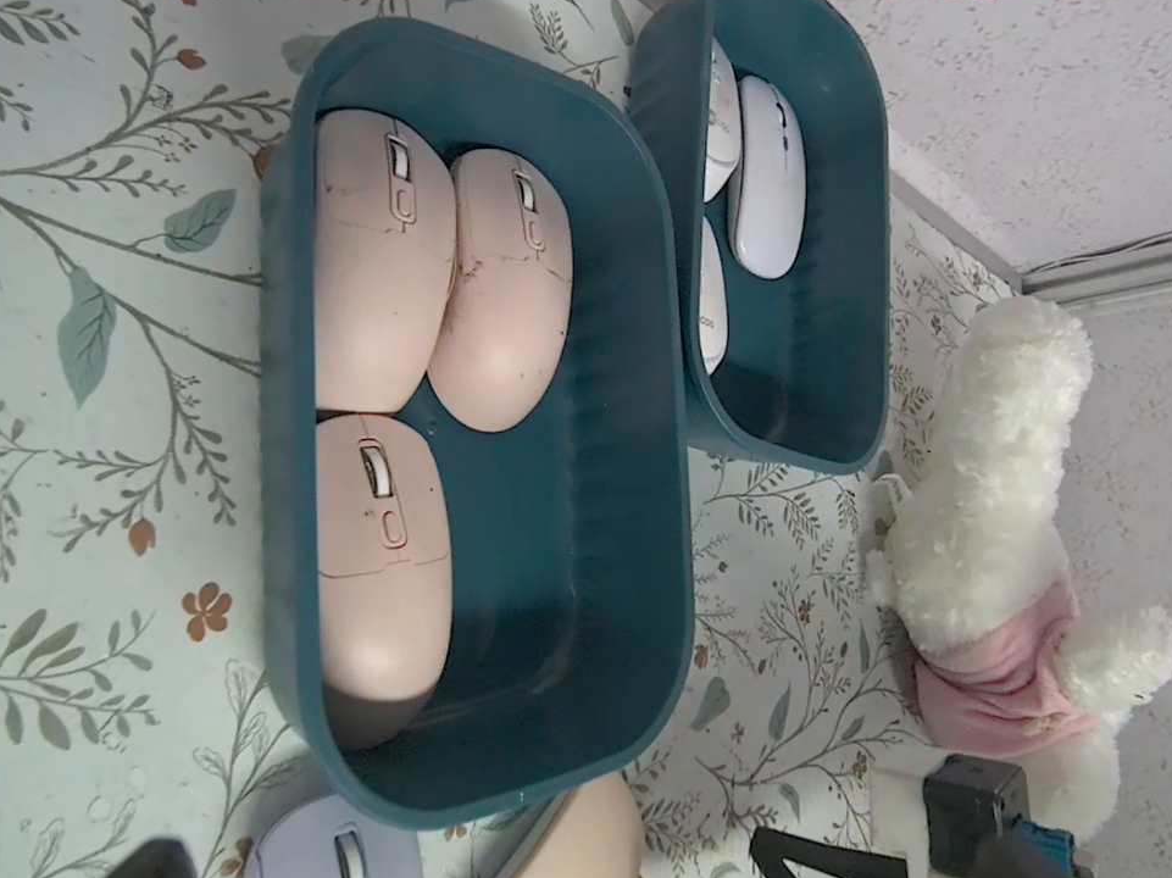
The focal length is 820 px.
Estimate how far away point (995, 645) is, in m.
0.47
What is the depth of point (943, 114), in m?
0.60
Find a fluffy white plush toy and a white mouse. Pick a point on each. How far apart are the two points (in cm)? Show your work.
Fluffy white plush toy: at (1029, 674), depth ≈ 46.9 cm
White mouse: at (768, 192), depth ≈ 47.5 cm
Gap across the image ≈ 30.1 cm
Depth gap = 47.5 - 46.9 = 0.6 cm
Straight-line distance = sqrt(gap across the image^2 + depth gap^2) = sqrt(30.1^2 + 0.6^2) = 30.1 cm
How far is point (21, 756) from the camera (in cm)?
23.5
